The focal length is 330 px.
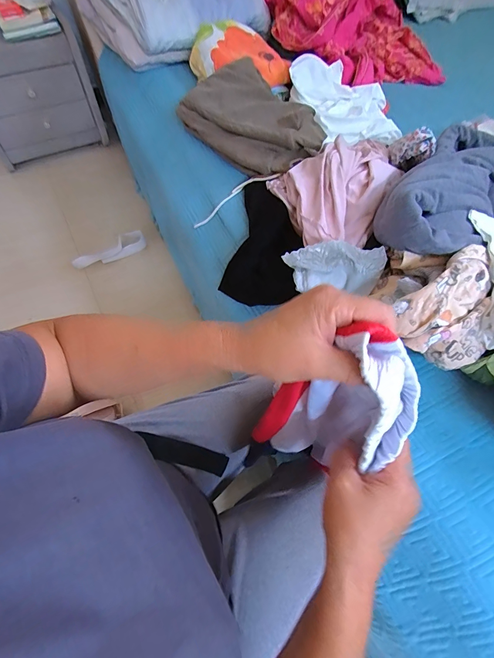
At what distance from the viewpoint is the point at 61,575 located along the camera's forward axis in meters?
0.201

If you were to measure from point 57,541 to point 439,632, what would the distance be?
578mm

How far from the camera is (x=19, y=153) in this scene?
1.473m

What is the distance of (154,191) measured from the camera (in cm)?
138.6

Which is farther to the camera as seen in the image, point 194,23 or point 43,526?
point 194,23

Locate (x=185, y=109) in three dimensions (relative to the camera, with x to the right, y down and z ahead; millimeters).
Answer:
(-165, -589, 889)

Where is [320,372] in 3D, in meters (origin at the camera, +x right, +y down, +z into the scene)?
(0.053, 0.031, 0.240)

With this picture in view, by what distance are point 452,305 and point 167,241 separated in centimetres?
107.7

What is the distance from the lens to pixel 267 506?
482 mm

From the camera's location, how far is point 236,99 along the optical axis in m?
0.871

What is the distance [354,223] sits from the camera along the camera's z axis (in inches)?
26.32

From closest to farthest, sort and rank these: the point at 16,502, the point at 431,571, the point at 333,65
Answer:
the point at 16,502, the point at 431,571, the point at 333,65

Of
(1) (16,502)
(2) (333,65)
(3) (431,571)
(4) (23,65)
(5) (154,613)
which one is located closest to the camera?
(1) (16,502)

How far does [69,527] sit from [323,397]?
21.9 centimetres

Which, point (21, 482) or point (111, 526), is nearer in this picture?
point (21, 482)

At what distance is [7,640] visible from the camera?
16.2 cm

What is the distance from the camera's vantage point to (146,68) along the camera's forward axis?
3.677 ft

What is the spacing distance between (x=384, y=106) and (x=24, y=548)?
126.7 centimetres

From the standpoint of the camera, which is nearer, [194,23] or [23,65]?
[194,23]

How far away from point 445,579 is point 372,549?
349 millimetres

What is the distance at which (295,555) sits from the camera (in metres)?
0.421

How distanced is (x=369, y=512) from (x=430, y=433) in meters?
0.356

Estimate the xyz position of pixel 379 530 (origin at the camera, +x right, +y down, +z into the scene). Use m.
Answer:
(0.108, 0.163, 0.267)
